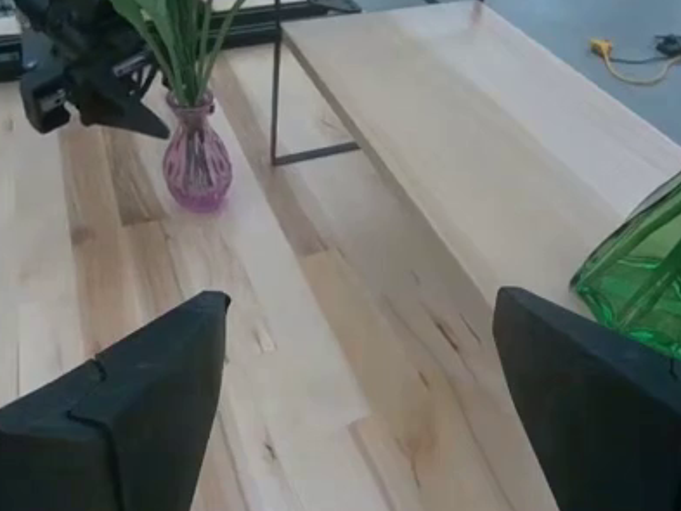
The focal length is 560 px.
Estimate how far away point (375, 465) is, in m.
0.354
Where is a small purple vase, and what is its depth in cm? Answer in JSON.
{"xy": [196, 158], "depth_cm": 47.7}
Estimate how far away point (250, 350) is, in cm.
40.9
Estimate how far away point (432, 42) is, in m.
0.459
